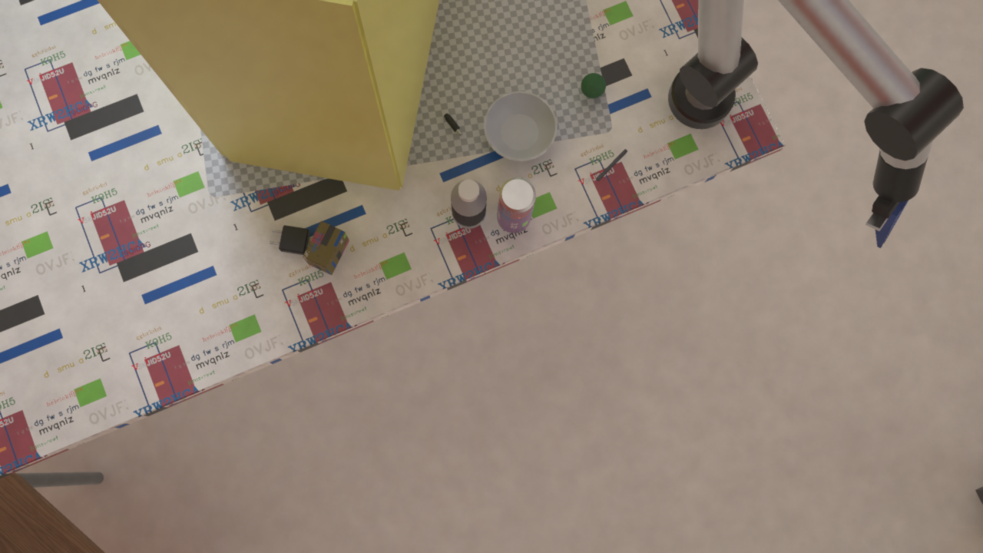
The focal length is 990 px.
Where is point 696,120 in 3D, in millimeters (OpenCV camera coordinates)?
(320, -243, 1556)

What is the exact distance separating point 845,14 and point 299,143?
28.85 inches

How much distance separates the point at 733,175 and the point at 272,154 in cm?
129.2

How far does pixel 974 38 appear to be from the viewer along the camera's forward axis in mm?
2476

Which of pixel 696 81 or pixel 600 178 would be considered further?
pixel 600 178

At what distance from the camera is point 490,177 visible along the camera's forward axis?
1.566 metres

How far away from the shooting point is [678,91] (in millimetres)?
1562

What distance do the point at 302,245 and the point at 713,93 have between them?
653 millimetres

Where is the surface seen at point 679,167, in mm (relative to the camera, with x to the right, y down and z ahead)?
(297, -172, 1575)

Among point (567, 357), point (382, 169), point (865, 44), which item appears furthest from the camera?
point (567, 357)

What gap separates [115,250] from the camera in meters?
1.532

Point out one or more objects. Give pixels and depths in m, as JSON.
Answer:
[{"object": "box", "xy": [326, 247], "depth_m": 1.479}]

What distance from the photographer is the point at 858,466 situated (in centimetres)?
227.3

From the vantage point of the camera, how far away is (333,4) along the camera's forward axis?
0.937 meters

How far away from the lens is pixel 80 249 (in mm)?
1531

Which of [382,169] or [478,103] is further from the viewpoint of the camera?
[478,103]

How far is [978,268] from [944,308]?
0.132 meters

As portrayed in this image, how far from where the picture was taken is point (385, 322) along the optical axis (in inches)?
91.03
